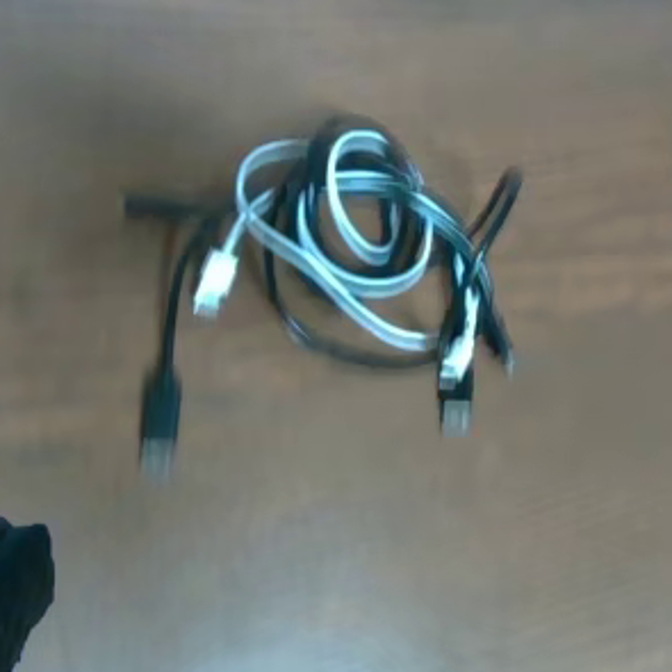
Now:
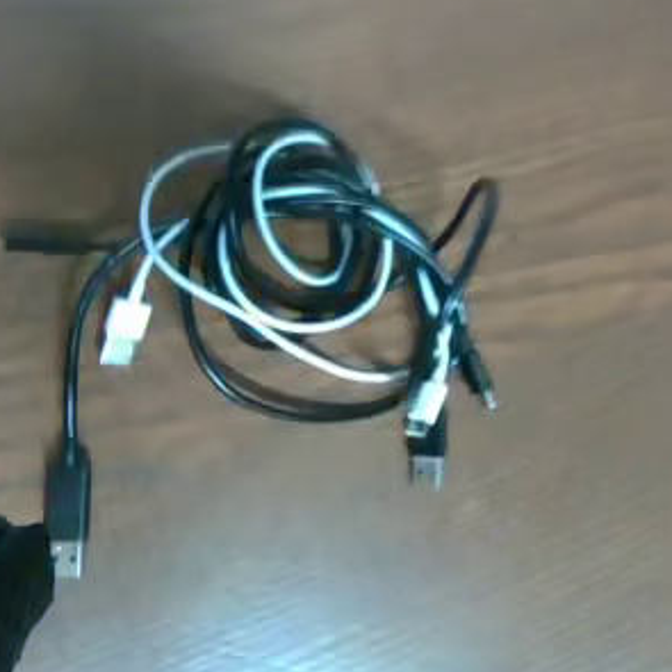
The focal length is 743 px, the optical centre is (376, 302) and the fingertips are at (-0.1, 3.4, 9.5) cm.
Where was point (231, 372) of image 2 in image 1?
[300, 320]
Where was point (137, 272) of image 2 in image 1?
[230, 230]
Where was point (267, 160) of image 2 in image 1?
[339, 147]
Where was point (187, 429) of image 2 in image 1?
[261, 364]
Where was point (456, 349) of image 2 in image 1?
[482, 316]
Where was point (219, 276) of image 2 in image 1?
[297, 239]
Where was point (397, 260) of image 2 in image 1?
[436, 241]
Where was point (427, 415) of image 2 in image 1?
[458, 364]
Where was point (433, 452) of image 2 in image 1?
[462, 397]
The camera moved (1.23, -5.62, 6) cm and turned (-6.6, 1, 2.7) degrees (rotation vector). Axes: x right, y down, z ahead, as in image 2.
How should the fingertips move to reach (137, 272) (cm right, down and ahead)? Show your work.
In image 1: (230, 230)
Lens distortion: small
With the camera's turn undone = (230, 230) rotated by (6.6, -1, -2.7) degrees = (208, 149)
Shift in y = 149 - 272 = -123 px
Pixels from centre = 149 - 302 = -153 px
Depth = (focal length * move down - pixels from centre * move ahead) / shift = (743 * (-5.62) - (-153) * 6) / (-123) = (-4175.66 - (-918)) / (-123) = -3257.66 / (-123) = 26.5 cm
Right of the camera = (x - centre x) * depth / focal length = (137 - 376) * 26.5 / 743 = -8.5 cm
Down from the camera = (y - centre y) * depth / focal length = (272 - 302) * 26.5 / 743 = -1.1 cm
From the fingertips = (right, down, depth) - fingertips = (-8.5, -1.1, 26.5) - (-0.1, 3.4, 9.5) = (-8.4, -4.5, 17.0) cm
Between the fingers? no
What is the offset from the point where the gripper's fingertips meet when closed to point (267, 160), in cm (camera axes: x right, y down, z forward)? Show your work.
In image 1: (339, 147)
Lens distortion: small
With the camera's turn undone = (339, 147) rotated by (6.6, -1, -2.7) degrees = (315, 57)
Shift in y = 57 - 160 = -103 px
Pixels from centre = 57 - 302 = -245 px
Depth = (focal length * move down - pixels from centre * move ahead) / shift = (743 * (-5.62) - (-245) * 6) / (-103) = (-4175.66 - (-1470)) / (-103) = -2705.66 / (-103) = 26.3 cm
Right of the camera = (x - centre x) * depth / focal length = (267 - 376) * 26.3 / 743 = -3.9 cm
Down from the camera = (y - centre y) * depth / focal length = (160 - 302) * 26.3 / 743 = -5.0 cm
From the fingertips = (right, down, depth) - fingertips = (-3.9, -5.0, 26.3) - (-0.1, 3.4, 9.5) = (-3.8, -8.4, 16.8) cm
Between the fingers? no
